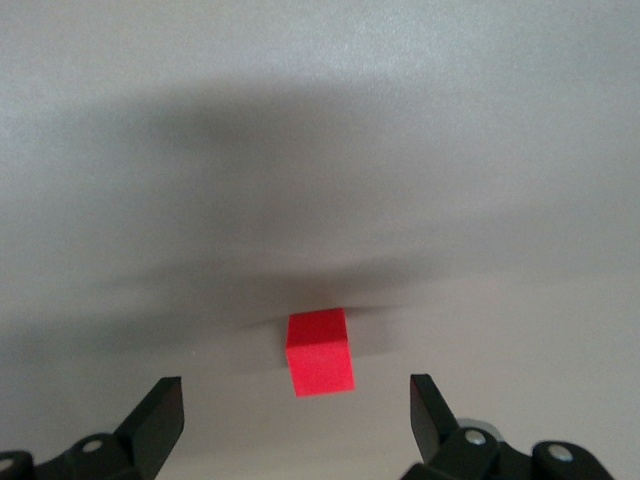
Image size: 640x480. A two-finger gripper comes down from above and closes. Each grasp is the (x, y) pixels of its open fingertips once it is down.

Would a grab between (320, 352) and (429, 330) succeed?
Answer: No

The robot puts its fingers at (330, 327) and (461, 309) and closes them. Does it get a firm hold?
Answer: No

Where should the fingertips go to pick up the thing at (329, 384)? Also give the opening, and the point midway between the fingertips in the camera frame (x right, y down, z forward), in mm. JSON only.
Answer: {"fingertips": [[275, 348], [366, 336]], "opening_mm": 57, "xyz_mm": [-1, 63, 240]}

